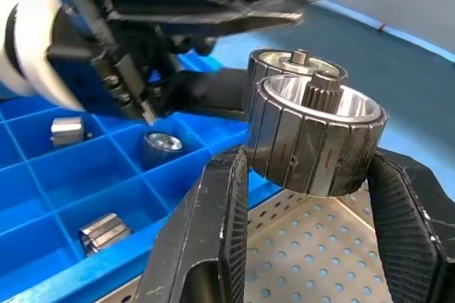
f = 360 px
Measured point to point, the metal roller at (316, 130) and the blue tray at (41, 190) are 9 inches apart.
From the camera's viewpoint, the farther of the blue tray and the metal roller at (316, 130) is the blue tray.
